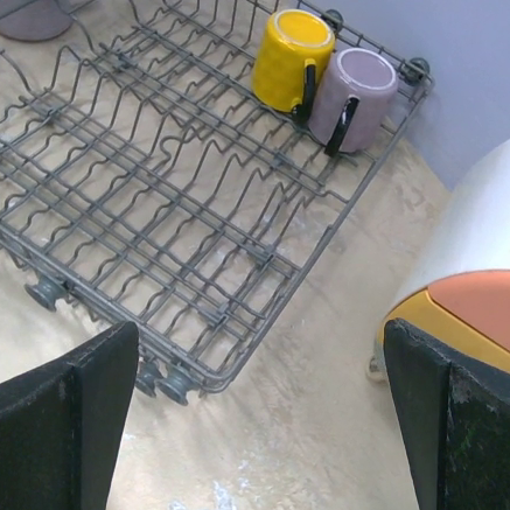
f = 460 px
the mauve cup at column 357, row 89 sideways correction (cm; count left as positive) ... -10
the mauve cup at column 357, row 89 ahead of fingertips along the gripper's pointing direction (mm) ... 385
